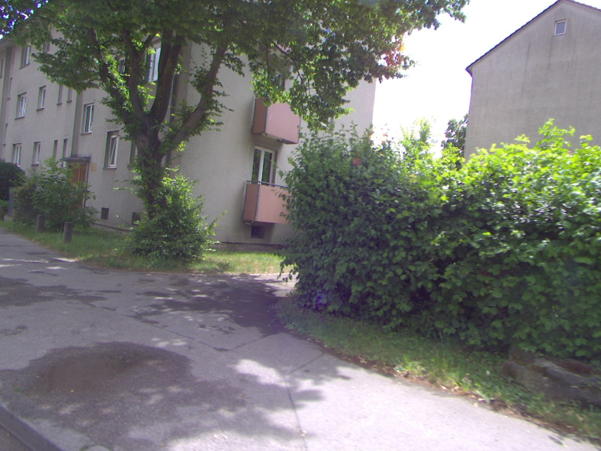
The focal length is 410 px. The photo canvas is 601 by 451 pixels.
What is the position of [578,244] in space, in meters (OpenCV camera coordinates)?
(2.74, 0.18, 3.82)

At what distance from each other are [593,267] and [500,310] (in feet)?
3.75

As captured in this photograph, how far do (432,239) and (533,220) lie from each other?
1.13 m

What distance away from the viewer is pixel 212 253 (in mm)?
11153

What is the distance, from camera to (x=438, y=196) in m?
4.74

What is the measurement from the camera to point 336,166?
5.60 m

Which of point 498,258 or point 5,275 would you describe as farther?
point 5,275

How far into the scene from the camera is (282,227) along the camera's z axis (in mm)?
14664

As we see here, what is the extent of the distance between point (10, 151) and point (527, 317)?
2752 cm

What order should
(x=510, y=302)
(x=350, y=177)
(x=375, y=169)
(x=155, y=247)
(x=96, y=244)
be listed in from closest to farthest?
1. (x=510, y=302)
2. (x=350, y=177)
3. (x=375, y=169)
4. (x=155, y=247)
5. (x=96, y=244)

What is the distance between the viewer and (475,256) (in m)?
5.12

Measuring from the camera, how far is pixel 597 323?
375 centimetres

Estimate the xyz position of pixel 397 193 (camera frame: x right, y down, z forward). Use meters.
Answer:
(1.28, -0.40, 5.29)

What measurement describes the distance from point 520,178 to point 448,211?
0.96m

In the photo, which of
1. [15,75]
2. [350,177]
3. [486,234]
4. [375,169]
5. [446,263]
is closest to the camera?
[486,234]

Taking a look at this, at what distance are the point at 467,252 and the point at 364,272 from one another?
1309 millimetres

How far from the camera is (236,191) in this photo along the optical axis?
43.0ft

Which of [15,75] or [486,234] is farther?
[15,75]

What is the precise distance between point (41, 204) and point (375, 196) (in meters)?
10.5

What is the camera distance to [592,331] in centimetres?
384

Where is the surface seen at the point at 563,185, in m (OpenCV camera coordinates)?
(2.99, -0.44, 4.42)

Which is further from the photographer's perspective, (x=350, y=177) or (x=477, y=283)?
(x=350, y=177)

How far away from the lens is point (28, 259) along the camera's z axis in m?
8.02
